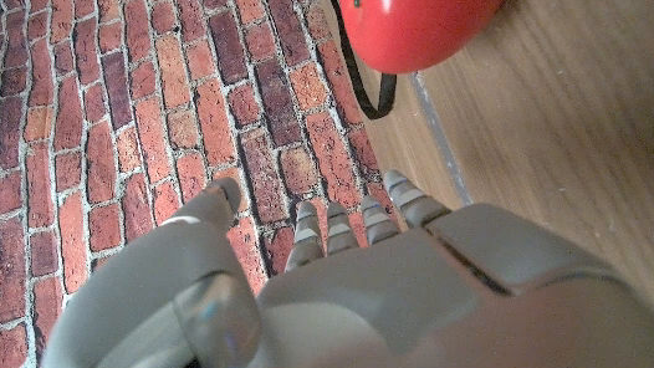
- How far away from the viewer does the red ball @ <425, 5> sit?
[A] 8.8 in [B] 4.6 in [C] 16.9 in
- B
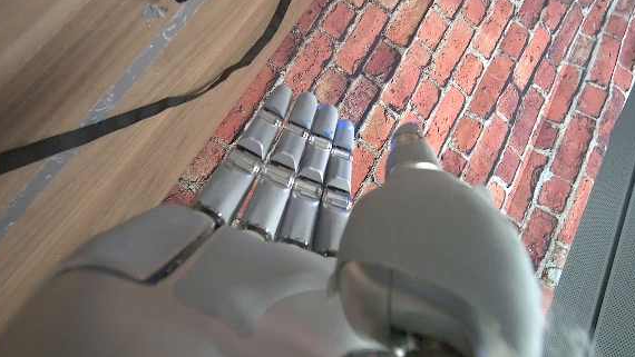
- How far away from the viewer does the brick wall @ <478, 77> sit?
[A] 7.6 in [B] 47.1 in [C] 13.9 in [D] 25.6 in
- D
